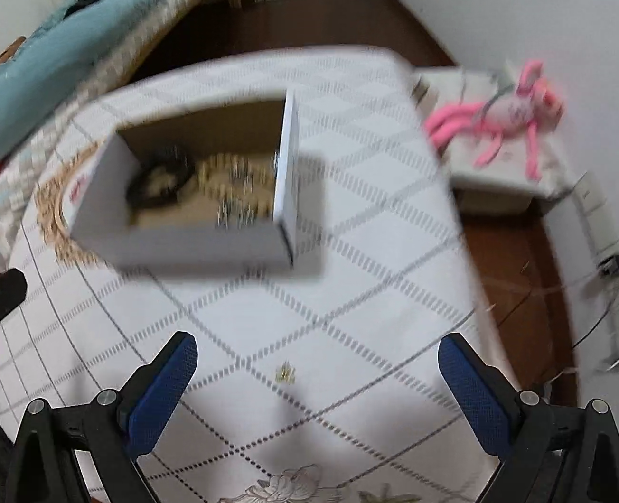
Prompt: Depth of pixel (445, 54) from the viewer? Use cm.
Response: Approximately 99.0 centimetres.

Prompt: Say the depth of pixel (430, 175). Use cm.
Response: Looks like 25.1 centimetres.

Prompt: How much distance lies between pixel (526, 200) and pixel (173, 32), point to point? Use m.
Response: Roughly 2.186 metres in a straight line.

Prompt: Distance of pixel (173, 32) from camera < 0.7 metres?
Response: no

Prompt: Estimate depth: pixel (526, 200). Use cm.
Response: Looks like 58.7 centimetres.

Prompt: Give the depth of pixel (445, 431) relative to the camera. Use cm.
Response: Roughly 16.4 centimetres.

